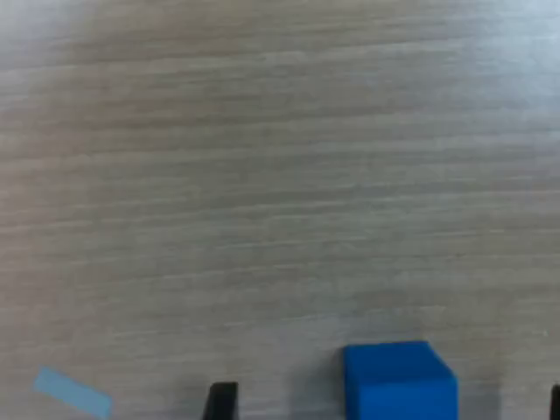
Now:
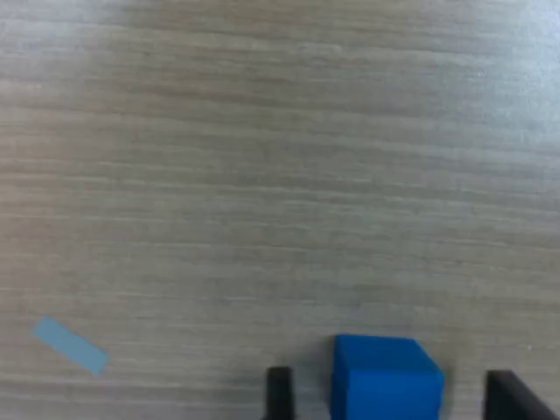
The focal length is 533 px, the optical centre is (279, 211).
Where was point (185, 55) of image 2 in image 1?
[144, 84]
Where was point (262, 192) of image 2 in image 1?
[244, 212]
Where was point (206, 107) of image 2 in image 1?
[174, 134]
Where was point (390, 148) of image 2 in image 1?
[370, 148]
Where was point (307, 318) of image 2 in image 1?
[310, 333]
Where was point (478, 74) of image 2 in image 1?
[450, 59]
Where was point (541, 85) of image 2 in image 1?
[519, 60]
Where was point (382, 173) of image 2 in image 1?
[365, 175]
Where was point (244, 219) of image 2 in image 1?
[230, 242]
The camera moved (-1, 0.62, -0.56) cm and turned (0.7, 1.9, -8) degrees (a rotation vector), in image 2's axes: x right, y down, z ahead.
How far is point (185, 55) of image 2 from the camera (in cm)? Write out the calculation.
Same point in image 1: (144, 84)
Lens distortion: small
Without the rotation = (144, 84) rotated by (-0.7, -1.9, 8) degrees = (144, 71)
Disparity in x = 144 − 185 = -41 px
Pixels from centre = 144 − 279 = -135 px
Depth = (focal length × move right − pixels from centre × move ahead) ÷ disparity = (533 × (-1) − (-135) × (-0.56)) ÷ (-41) = (-533 − 75.6) ÷ (-41) = -608.6 ÷ (-41) = 14.8 cm
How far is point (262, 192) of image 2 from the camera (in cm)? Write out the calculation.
Same point in image 1: (244, 212)
Lens distortion: small
Without the rotation = (244, 212) rotated by (-0.7, -1.9, 8) degrees = (226, 212)
Disparity in x = 226 − 262 = -36 px
Pixels from centre = 226 − 279 = -53 px
Depth = (focal length × move right − pixels from centre × move ahead) ÷ disparity = (533 × (-1) − (-53) × (-0.56)) ÷ (-36) = (-533 − 29.68) ÷ (-36) = -562.68 ÷ (-36) = 15.6 cm
